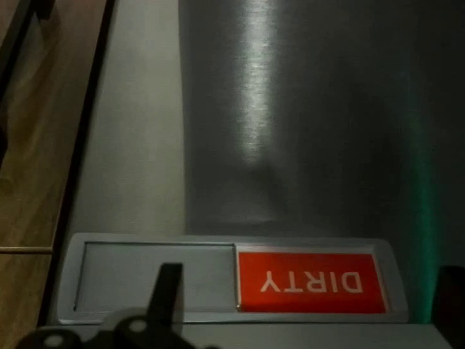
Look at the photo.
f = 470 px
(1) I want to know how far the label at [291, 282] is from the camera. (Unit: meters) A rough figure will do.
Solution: 0.25
